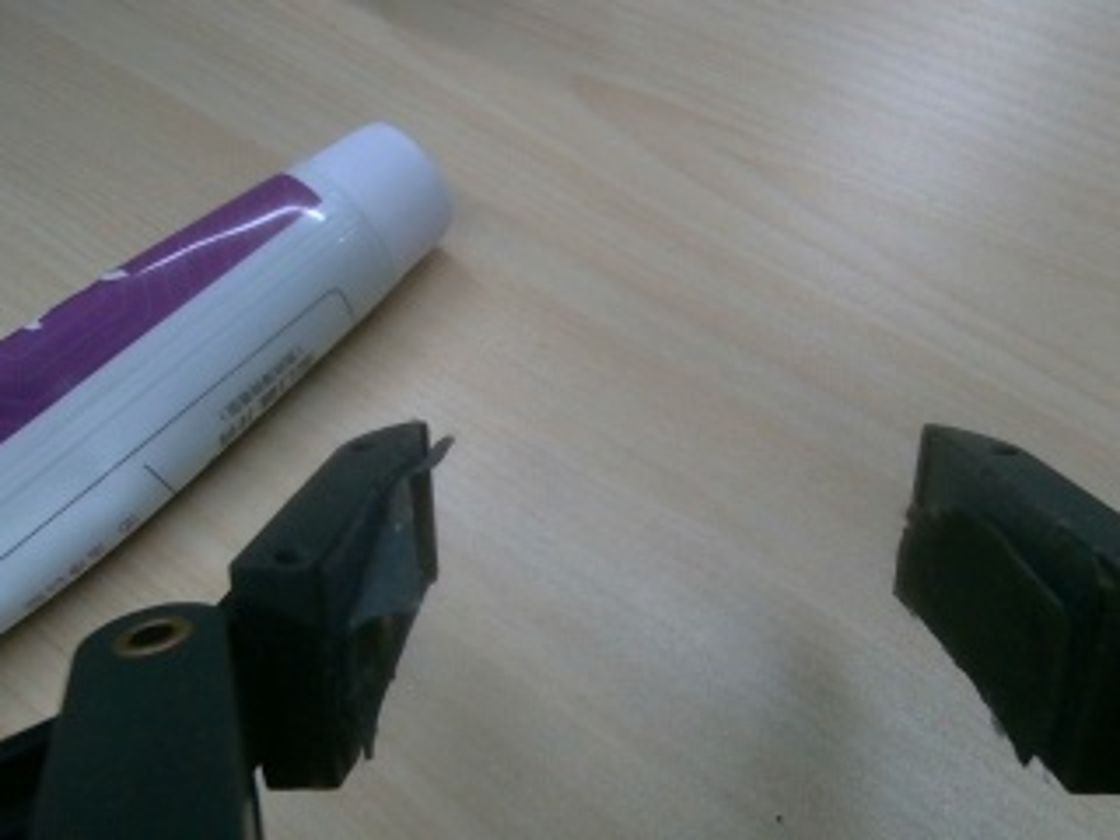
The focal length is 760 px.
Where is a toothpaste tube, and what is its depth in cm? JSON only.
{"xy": [36, 453], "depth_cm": 11.8}
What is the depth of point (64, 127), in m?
0.19
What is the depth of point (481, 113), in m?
0.20
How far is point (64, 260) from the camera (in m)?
0.17
